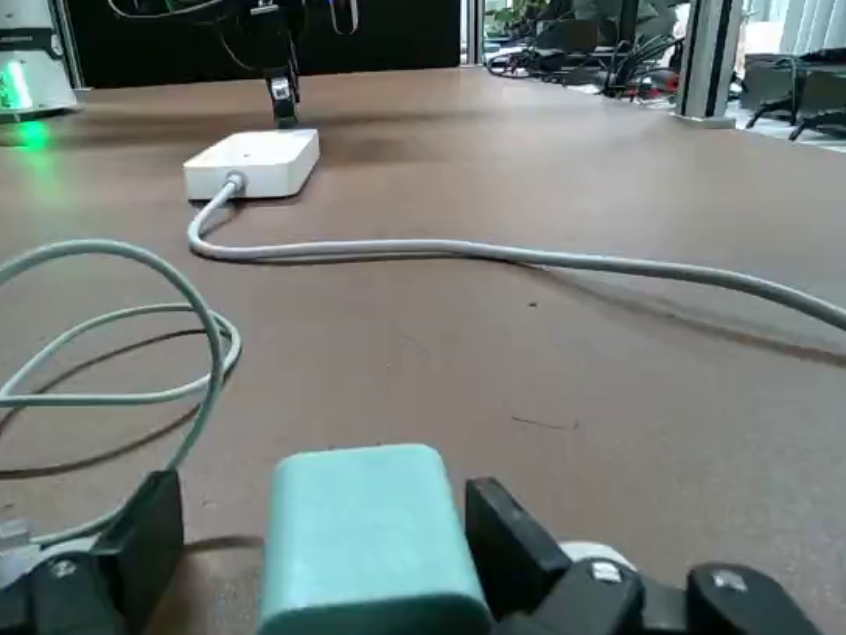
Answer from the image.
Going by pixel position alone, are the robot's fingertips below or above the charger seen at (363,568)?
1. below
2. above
2.
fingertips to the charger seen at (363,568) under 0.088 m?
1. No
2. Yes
2.
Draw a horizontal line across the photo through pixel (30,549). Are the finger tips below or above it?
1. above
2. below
1.
